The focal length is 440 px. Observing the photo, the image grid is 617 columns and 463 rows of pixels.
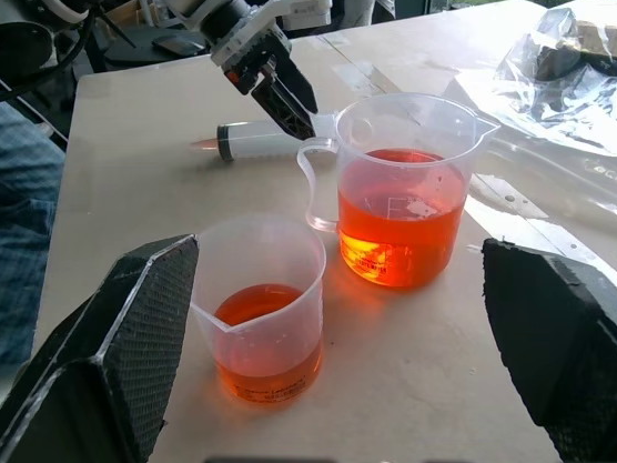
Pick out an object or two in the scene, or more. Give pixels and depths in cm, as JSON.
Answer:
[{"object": "syringe", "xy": [262, 142], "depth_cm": 42.1}]

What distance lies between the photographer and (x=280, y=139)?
1.382 feet

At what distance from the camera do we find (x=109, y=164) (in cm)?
45.7

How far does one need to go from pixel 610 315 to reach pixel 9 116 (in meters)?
0.96

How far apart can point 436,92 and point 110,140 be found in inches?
15.16

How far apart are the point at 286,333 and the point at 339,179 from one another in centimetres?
12.4

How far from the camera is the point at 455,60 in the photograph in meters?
0.59

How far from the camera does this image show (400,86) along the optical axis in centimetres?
55.0

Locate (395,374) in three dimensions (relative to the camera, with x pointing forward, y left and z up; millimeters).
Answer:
(262, -51, -85)

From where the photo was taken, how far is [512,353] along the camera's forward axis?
87mm

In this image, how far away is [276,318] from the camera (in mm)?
201

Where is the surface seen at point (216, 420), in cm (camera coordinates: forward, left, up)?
(24.5, 5.2, -10.6)

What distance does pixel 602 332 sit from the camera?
65mm

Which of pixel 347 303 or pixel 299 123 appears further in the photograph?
pixel 299 123

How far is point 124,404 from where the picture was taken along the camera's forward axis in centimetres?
6.4

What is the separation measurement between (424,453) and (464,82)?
368 mm

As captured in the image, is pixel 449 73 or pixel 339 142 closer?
pixel 339 142

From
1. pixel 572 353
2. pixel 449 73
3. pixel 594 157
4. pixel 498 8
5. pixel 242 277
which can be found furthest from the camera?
pixel 498 8
